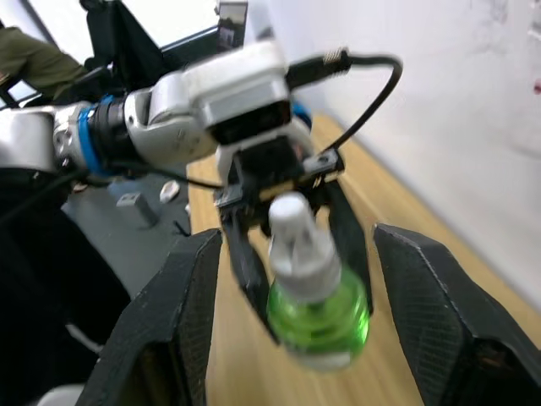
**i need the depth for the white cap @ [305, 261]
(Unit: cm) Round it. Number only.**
12

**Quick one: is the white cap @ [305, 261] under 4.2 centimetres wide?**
yes

